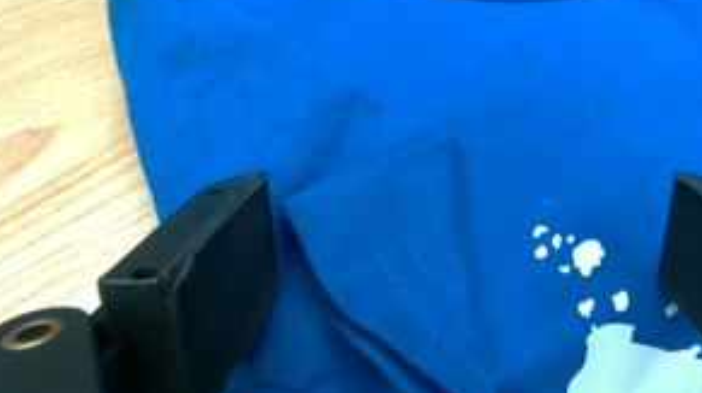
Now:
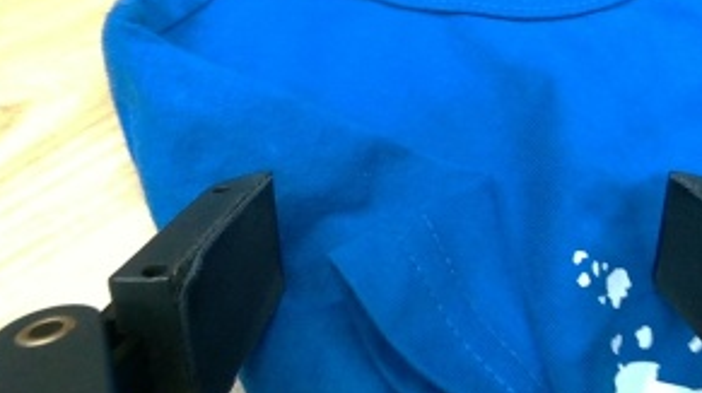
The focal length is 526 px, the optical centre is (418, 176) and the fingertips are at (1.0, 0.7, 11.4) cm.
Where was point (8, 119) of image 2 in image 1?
[38, 143]
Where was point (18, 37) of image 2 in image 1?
[50, 58]
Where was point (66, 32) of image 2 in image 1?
[98, 55]
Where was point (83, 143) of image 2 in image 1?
[111, 175]
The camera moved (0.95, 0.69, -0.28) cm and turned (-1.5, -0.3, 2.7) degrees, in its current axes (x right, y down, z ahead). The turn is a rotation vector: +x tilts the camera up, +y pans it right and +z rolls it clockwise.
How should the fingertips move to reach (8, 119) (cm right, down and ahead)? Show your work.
Same point in image 1: (38, 143)
Lens distortion: small
Without the rotation = (38, 143) rotated by (1.5, 0.3, -2.7) degrees = (40, 147)
Shift in x = 40 - 8 = 32 px
Pixels from centre = 40 - 418 = -378 px
Depth = (focal length · move right - pixels from centre · move ahead) / shift = (526 · 0.95 - (-378) · (-0.28)) / 32 = (499.7 - 105.84) / 32 = 393.86 / 32 = 12.3 cm
Right of the camera = (x - centre x) · depth / focal length = (8 - 418) · 12.3 / 526 = -9.6 cm
Down from the camera = (y - centre y) · depth / focal length = (119 - 176) · 12.3 / 526 = -1.3 cm
Offset = (right, down, depth) - fingertips = (-9.6, -1.3, 12.3) - (1.0, 0.7, 11.4) = (-10.6, -2.0, 0.9) cm
Between the fingers? no
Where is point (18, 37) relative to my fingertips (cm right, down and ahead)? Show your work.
Same point in image 1: (50, 58)
Lens distortion: small
Without the rotation = (50, 58) rotated by (1.5, 0.3, -2.7) degrees = (46, 61)
Shift in x = 46 - 18 = 28 px
Pixels from centre = 46 - 418 = -372 px
Depth = (focal length · move right - pixels from centre · move ahead) / shift = (526 · 0.95 - (-372) · (-0.28)) / 28 = (499.7 - 104.16) / 28 = 395.54 / 28 = 14.1 cm
Right of the camera ≈ -10.9 cm
Down from the camera ≈ -3.8 cm
Offset = (right, down, depth) - fingertips = (-10.9, -3.8, 14.1) - (1.0, 0.7, 11.4) = (-11.9, -4.5, 2.7) cm
Between the fingers? no
